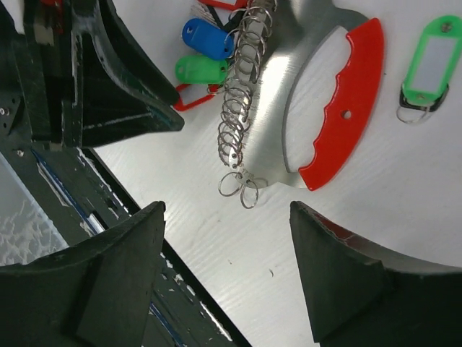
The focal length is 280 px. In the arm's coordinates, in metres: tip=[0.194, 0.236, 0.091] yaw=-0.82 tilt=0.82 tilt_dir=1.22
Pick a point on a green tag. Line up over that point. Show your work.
Green tag: pixel (437, 54)
Going straight down, the gripper lands at: (273, 179)
Gap right in the image ≈ 0.098 m
Gap up in the image ≈ 0.083 m
Image right, in the arm's axes = (cos(yaw), sin(yaw)) = (cos(-0.82), sin(-0.82)) = (0.682, -0.731)
Image up, in the arm's axes = (-sin(yaw), cos(yaw)) = (0.731, 0.682)
Move = gap right × image right + gap up × image up = 0.098 × (0.682, -0.731) + 0.083 × (0.731, 0.682) = (0.128, -0.015) m
Target = tip + move = (0.194, 0.236) + (0.128, -0.015) = (0.322, 0.221) m
Length of the move = √(0.128² + (-0.015)²) = 0.129 m
Lined up before moving (within 0.02 m)? 0.129 ≥ 0.02, so no
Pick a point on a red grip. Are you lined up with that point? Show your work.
Red grip: pixel (349, 111)
Going straight down, the gripper lands at: (273, 179)
Gap right in the image ≈ 0.052 m
Gap up in the image ≈ 0.051 m
Image right, in the arm's axes = (cos(yaw), sin(yaw)) = (cos(-0.82), sin(-0.82)) = (0.682, -0.731)
Image up, in the arm's axes = (-sin(yaw), cos(yaw)) = (0.731, 0.682)
Move = gap right × image right + gap up × image up = 0.052 × (0.682, -0.731) + 0.051 × (0.731, 0.682) = (0.073, -0.003) m
Target = tip + move = (0.194, 0.236) + (0.073, -0.003) = (0.267, 0.233) m
Length of the move = √(0.073² + (-0.003)²) = 0.073 m
Lined up (within 0.02 m)? 0.073 ≥ 0.02, so no
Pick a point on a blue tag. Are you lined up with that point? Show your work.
Blue tag: pixel (211, 41)
Going straight down, the gripper lands at: (273, 179)
Gap right in the image ≈ -0.047 m
Gap up in the image ≈ 0.104 m
Image right, in the arm's axes = (cos(yaw), sin(yaw)) = (cos(-0.82), sin(-0.82)) = (0.682, -0.731)
Image up, in the arm's axes = (-sin(yaw), cos(yaw)) = (0.731, 0.682)
Move = gap right × image right + gap up × image up = -0.047 × (0.682, -0.731) + 0.104 × (0.731, 0.682) = (0.044, 0.105) m
Target = tip + move = (0.194, 0.236) + (0.044, 0.105) = (0.238, 0.341) m
Length of the move = √(0.044² + 0.105²) = 0.114 m
Lined up (within 0.02 m)? 0.114 ≥ 0.02, so no
